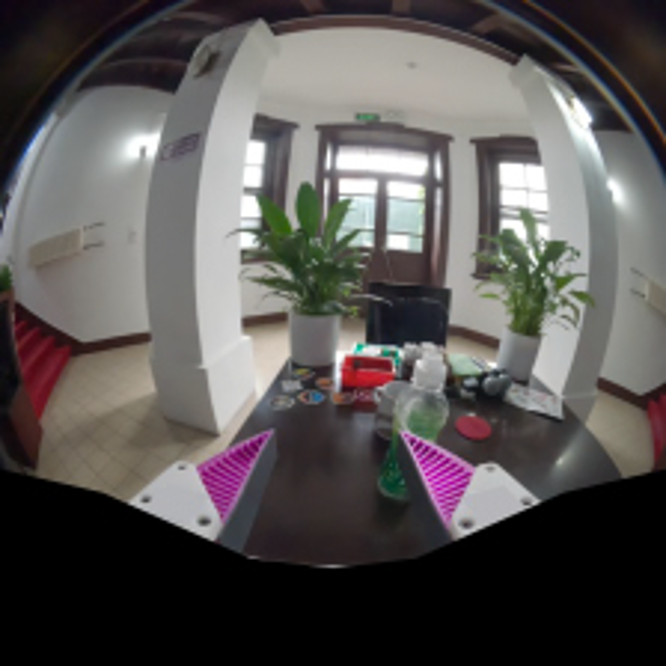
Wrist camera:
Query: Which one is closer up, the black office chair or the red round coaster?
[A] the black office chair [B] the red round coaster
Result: [B] the red round coaster
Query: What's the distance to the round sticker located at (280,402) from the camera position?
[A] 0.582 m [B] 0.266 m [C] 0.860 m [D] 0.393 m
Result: [A] 0.582 m
